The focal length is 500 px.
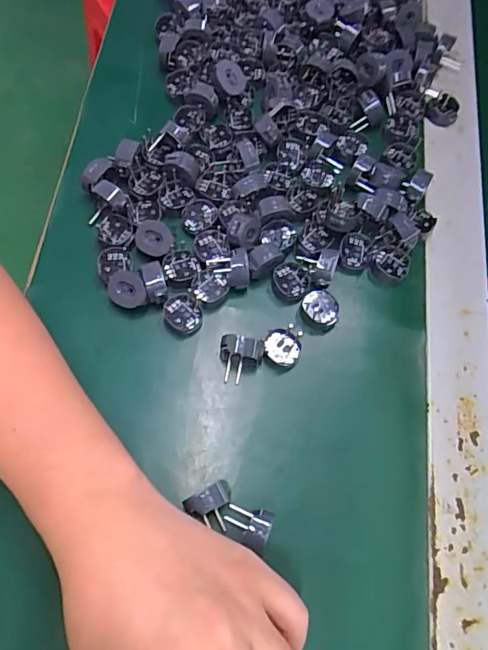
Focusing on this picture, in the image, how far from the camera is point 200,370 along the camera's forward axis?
35.3 centimetres

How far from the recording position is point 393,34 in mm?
446

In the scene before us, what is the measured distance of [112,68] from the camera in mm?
463

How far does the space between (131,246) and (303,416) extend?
0.180 m

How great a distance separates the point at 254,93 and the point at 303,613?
39.2cm

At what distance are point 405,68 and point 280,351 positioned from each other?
10.94 inches

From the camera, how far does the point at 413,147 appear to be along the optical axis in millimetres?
413

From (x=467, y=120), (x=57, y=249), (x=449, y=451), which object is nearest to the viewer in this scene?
(x=449, y=451)

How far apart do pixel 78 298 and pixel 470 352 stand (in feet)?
0.955

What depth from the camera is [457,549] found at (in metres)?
0.321

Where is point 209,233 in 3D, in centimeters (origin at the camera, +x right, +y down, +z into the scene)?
(-2.6, -7.0, 38.3)

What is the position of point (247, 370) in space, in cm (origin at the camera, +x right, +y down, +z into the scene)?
(0.2, 3.2, 35.6)

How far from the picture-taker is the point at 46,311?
36.4 cm

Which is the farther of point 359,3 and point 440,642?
point 359,3

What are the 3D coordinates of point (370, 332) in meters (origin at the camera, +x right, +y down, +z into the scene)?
(0.093, 0.006, 0.369)

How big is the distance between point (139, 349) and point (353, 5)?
1.194 feet

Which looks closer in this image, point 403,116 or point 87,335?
point 87,335

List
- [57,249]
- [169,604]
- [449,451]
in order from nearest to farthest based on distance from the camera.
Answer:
1. [169,604]
2. [449,451]
3. [57,249]

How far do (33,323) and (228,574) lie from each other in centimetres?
18.7

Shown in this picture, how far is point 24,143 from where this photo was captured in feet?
4.313

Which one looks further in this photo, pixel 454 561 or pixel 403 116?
pixel 403 116

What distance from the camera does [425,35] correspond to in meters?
0.446

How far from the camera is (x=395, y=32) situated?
17.64 inches
